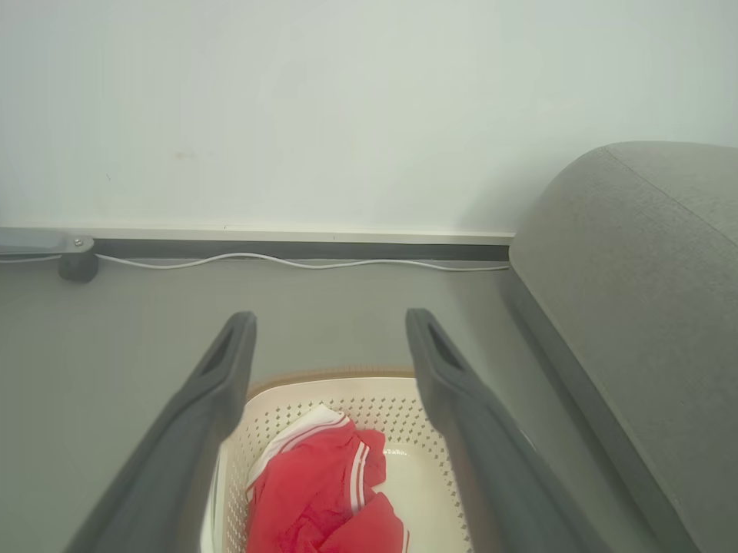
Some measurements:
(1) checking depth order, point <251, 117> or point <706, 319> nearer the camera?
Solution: point <706, 319>
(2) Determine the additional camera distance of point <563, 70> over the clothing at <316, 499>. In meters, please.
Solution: 0.21
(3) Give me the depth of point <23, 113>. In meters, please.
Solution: 0.51
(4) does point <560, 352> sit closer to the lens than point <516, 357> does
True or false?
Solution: True.
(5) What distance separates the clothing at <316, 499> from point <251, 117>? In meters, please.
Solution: 0.55
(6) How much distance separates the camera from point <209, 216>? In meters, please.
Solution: 0.70
